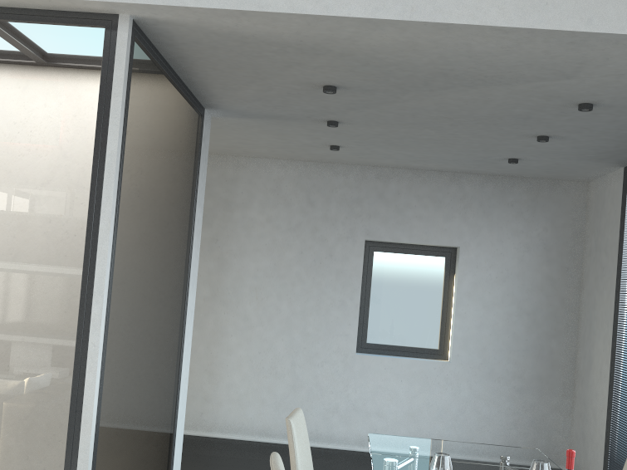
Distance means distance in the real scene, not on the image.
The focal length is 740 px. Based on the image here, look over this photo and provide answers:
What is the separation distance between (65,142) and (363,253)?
4029 millimetres

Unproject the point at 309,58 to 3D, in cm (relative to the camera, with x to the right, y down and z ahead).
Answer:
(-2, -91, 384)

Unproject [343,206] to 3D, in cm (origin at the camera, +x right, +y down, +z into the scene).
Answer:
(29, -27, 706)

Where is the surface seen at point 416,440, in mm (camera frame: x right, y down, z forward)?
(560, 1119, 3980)

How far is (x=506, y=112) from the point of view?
4.61 metres

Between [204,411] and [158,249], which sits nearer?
[158,249]

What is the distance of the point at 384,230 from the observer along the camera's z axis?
7.03 metres

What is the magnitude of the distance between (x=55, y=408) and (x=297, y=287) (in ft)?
12.7

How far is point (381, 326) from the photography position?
718 cm

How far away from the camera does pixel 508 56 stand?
3547mm

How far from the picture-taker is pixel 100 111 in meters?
3.38

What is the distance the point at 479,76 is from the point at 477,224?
324 centimetres

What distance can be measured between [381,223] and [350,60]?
3.35 meters

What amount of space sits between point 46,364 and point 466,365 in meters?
4.51

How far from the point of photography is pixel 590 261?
669cm

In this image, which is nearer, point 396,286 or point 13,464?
point 13,464

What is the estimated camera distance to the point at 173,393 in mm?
4909

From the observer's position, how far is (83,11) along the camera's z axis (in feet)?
11.2

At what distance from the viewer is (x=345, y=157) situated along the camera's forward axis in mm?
6699

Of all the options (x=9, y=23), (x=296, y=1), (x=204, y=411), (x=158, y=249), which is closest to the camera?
(x=296, y=1)

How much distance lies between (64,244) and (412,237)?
4213 mm

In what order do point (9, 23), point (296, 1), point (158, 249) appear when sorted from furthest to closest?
point (158, 249), point (9, 23), point (296, 1)

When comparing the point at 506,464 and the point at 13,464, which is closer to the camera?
the point at 13,464
